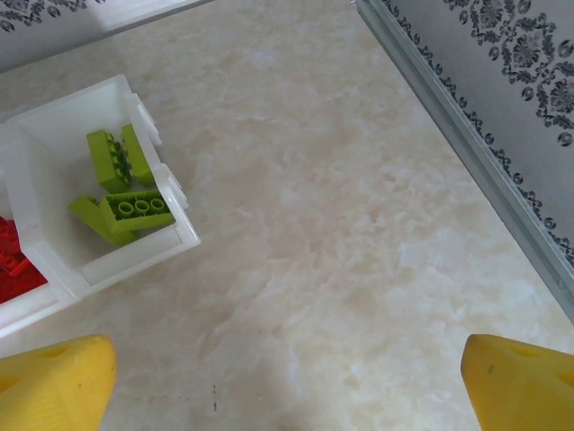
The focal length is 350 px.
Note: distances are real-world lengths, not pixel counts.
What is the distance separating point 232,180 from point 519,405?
13.53 inches

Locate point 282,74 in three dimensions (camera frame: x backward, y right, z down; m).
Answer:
(-0.439, -0.006, -0.181)

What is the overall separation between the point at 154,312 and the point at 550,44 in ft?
1.44

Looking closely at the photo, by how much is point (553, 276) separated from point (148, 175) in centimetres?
43.6

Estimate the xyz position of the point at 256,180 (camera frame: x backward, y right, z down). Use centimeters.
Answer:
(-38.7, -3.3, -4.3)

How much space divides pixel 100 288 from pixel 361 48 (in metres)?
0.41

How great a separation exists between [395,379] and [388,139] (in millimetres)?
247

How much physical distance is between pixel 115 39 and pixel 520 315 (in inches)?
22.90

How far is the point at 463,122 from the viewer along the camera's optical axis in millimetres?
452

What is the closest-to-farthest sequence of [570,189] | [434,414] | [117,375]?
[434,414], [117,375], [570,189]

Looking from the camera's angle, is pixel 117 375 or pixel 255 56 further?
pixel 255 56

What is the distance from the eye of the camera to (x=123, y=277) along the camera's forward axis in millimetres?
325

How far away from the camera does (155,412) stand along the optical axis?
1.016 feet

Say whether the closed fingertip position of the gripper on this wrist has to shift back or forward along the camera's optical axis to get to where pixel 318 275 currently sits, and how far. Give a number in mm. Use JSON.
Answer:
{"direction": "forward", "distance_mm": 252}

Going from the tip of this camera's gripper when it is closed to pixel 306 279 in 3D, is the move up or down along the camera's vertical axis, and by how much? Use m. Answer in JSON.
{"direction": "down", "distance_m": 0.023}

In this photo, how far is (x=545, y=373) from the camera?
6.9cm

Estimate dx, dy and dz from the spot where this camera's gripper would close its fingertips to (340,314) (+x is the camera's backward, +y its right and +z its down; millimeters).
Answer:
(-237, 49, 54)

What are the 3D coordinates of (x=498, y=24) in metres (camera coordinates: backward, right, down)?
(-0.355, 0.215, -0.198)

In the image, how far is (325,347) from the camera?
0.32 m

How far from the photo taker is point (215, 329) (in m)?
0.33

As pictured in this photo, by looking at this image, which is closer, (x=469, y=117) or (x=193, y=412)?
(x=193, y=412)

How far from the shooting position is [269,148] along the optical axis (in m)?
0.40

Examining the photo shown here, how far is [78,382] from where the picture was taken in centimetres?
7.9

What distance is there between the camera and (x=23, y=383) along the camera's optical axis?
0.216 ft

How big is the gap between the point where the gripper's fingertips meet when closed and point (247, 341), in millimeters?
249

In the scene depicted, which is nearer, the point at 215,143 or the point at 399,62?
the point at 215,143

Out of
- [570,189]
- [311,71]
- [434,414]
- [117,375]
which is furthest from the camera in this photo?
[311,71]
